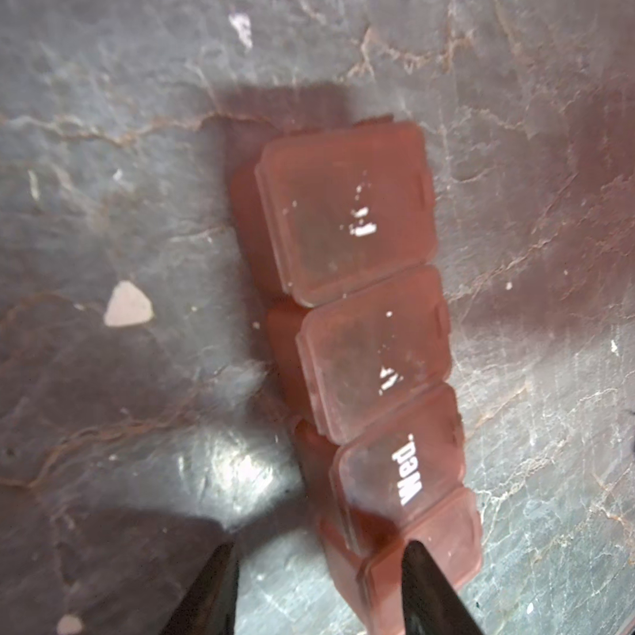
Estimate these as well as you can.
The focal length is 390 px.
Should the hand be moved left or right to match up with the reddish translucent four-lidded pill box at pixel [368, 335]? right
How far is the reddish translucent four-lidded pill box at pixel [368, 335] from the tool's pointing line, up or down, in the wrist camera image? A rough figure will do. up 52 mm
Suppose you drive the end effector forward by 32 mm. Would you still come up short of the reddish translucent four-lidded pill box at pixel [368, 335]? (Y/N) N
